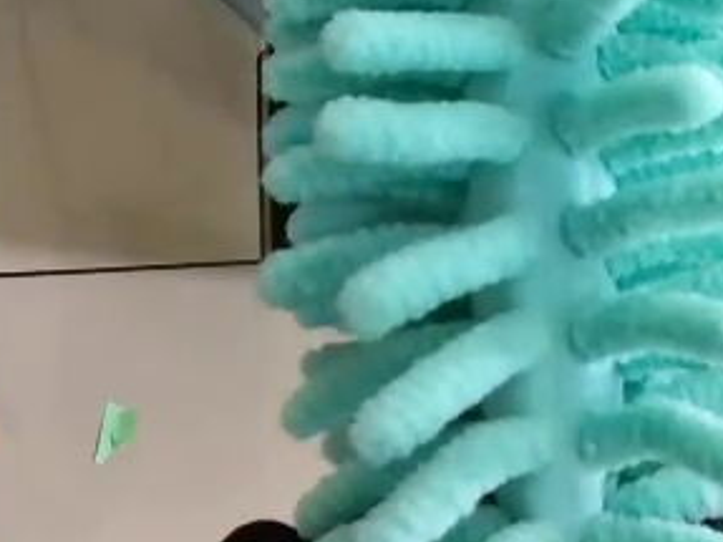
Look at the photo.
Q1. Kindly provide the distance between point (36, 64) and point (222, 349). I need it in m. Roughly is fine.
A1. 0.28 m

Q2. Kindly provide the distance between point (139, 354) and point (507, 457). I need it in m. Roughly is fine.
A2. 0.46 m

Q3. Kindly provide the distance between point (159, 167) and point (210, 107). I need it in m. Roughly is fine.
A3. 0.10 m

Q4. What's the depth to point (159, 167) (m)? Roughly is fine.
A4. 0.57 m

